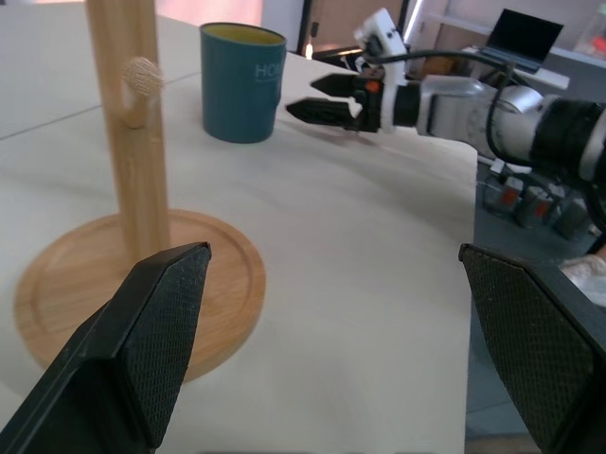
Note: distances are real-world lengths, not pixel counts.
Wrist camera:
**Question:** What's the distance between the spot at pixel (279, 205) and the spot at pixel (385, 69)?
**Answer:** 19.4 cm

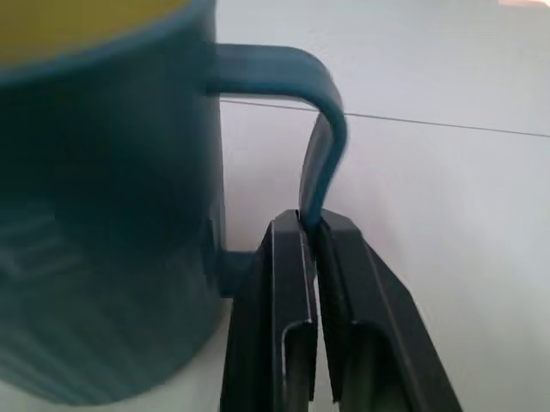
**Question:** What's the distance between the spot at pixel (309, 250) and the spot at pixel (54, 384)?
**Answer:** 7.4 cm

